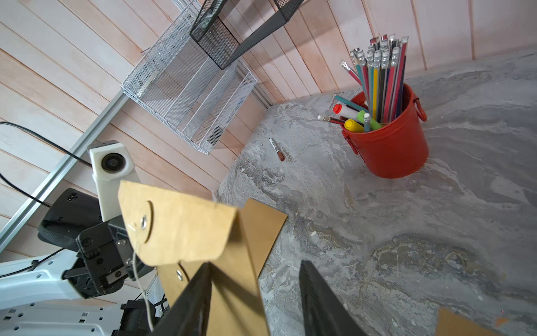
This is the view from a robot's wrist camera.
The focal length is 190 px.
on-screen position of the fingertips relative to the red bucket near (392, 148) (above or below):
below
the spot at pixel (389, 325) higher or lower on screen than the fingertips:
lower
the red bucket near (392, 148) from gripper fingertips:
0.280 m
